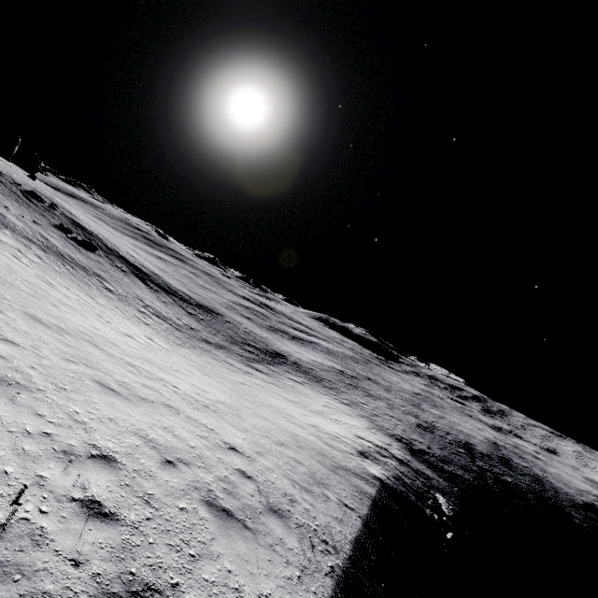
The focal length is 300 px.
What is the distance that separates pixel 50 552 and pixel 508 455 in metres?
67.4

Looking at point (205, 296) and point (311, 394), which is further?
point (205, 296)

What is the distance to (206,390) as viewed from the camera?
13.6 m

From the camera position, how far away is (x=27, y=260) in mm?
18047

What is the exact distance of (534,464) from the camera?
2172 inches

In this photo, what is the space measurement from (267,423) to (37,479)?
11.0 meters

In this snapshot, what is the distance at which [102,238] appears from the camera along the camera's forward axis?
42.2m

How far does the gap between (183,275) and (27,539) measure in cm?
7632

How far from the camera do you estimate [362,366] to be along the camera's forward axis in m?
77.4

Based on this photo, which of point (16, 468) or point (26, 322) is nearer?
point (16, 468)

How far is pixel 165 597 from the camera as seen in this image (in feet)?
11.0

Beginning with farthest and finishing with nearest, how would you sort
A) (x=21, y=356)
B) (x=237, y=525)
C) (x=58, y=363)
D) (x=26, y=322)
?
1. (x=26, y=322)
2. (x=58, y=363)
3. (x=21, y=356)
4. (x=237, y=525)

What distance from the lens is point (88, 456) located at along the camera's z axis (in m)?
4.51

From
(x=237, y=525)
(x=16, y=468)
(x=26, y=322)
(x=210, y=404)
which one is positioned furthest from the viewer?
(x=210, y=404)

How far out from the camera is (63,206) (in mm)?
41344

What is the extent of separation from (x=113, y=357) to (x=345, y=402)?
31.4m

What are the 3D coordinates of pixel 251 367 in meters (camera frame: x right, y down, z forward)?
(-5.00, 7.28, 31.70)

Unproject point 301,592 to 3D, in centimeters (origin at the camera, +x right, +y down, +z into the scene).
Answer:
(4, 483, 491)

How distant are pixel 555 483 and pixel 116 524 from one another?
67.3m

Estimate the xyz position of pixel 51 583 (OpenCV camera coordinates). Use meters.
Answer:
(-2.29, 2.63, 2.77)

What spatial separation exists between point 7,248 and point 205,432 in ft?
59.6

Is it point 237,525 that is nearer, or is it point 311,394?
point 237,525

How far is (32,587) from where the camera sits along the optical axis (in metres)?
2.65
